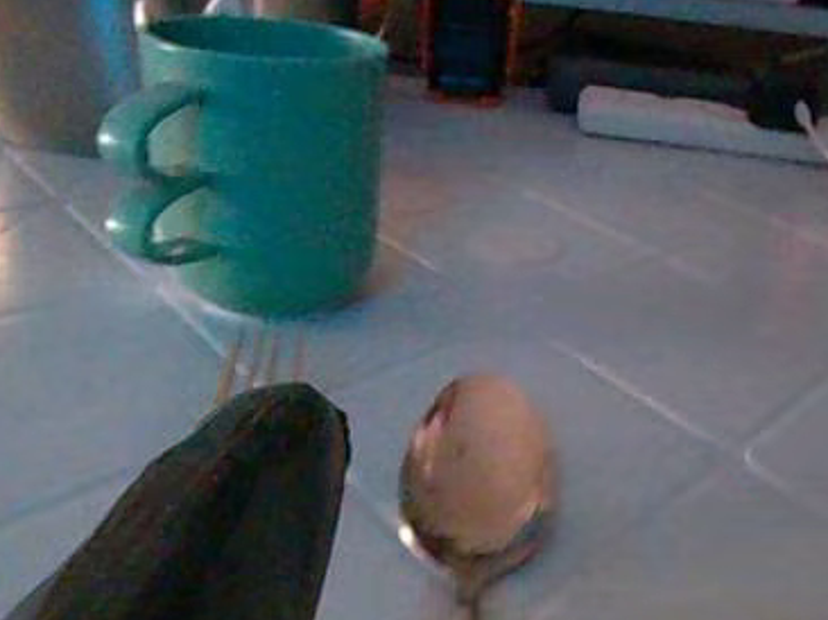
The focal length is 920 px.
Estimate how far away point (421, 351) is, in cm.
31.4
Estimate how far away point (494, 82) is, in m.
0.648
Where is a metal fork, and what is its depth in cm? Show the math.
Location: (254, 365)
Edge pixels: (222, 368), (302, 345)
Span in the image = √((302 - 222)² + (368 - 345)²) = 83 px
True span ≈ 2.7 cm
Distance = focal length · true span / span in the image = 920 · 2.7 / 83 = 29.9 cm
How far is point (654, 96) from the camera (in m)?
0.625
